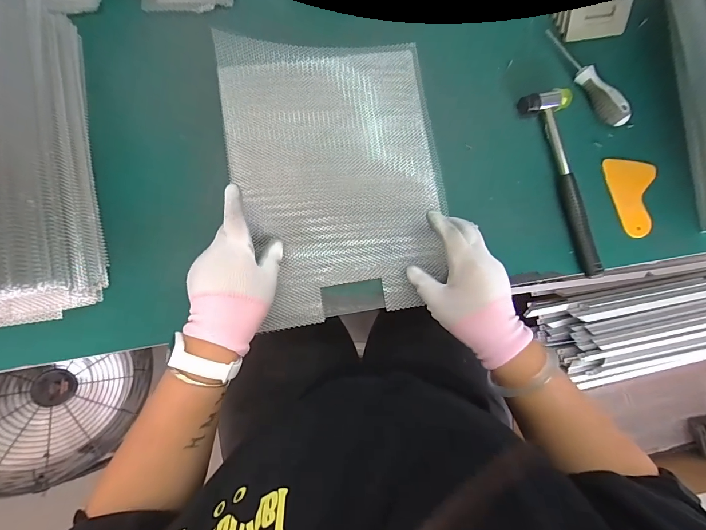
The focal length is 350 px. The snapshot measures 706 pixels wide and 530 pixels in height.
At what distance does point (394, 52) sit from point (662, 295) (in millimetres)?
617

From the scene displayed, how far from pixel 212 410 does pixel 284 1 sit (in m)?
0.56

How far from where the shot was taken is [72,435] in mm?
818

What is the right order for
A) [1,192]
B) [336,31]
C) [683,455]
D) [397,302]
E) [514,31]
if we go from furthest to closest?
[683,455] > [336,31] > [514,31] > [397,302] > [1,192]

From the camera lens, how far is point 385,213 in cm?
44.1

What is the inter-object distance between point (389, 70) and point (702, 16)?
379 mm

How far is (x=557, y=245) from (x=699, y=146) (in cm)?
22.3

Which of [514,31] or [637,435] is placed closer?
[514,31]

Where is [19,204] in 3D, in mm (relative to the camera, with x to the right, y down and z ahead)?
(-301, -54, 319)

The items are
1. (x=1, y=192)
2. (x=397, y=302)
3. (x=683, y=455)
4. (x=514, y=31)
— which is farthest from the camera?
(x=683, y=455)

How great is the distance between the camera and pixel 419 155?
449mm

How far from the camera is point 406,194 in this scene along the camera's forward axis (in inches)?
17.48

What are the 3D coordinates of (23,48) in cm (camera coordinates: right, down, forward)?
(-33.4, -21.9, 35.9)

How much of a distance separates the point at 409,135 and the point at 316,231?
0.561ft

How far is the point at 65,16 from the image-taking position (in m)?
0.42

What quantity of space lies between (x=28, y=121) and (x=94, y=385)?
0.73 metres

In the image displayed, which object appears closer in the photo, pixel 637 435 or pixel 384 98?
pixel 384 98

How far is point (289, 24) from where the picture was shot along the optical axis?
0.54 m

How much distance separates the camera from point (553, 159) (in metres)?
0.45

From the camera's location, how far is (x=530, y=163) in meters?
0.48

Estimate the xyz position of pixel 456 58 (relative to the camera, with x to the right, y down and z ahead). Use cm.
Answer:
(15.0, -29.8, 51.0)

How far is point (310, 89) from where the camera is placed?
1.430 feet

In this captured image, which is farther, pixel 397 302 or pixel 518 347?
pixel 397 302
